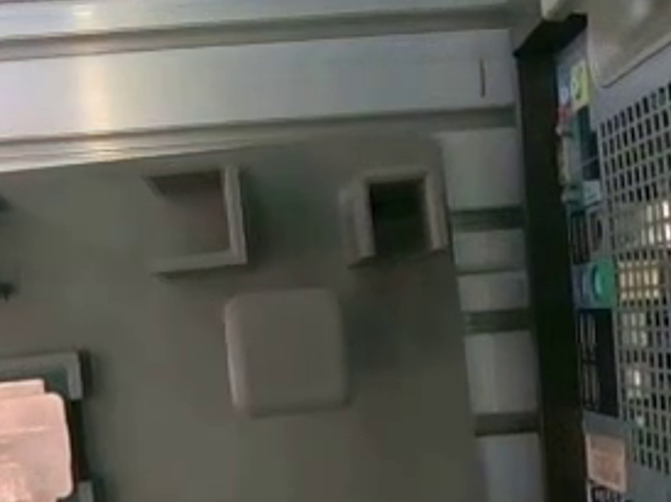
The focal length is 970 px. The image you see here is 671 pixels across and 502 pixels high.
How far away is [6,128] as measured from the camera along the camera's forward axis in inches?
14.68

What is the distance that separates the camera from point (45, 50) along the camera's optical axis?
37.7 cm

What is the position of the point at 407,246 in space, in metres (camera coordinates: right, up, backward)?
(0.026, 0.002, -0.360)

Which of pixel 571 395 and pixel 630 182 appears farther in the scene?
pixel 571 395

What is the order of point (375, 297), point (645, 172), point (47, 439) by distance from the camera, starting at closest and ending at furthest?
1. point (645, 172)
2. point (47, 439)
3. point (375, 297)

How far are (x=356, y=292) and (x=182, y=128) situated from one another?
0.304 ft

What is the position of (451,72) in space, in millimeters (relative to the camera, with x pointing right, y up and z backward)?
(45, 70, -385)

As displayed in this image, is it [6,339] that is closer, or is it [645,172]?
[645,172]

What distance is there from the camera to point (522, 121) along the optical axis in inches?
14.46

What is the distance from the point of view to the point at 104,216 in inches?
14.37

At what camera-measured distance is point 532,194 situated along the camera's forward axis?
0.365m

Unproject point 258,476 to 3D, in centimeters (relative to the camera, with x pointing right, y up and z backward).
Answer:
(-2.9, -8.5, -36.3)

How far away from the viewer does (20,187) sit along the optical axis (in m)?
0.364

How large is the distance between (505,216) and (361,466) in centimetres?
11.2

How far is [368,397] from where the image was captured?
368 millimetres

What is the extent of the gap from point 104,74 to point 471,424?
196 mm

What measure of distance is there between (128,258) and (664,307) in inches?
7.55

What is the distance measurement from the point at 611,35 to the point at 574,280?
0.303ft

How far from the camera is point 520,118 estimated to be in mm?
368

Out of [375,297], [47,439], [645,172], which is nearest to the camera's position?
[645,172]

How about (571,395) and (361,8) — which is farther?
(361,8)

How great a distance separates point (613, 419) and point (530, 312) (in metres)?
0.056

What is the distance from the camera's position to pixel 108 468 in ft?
1.179
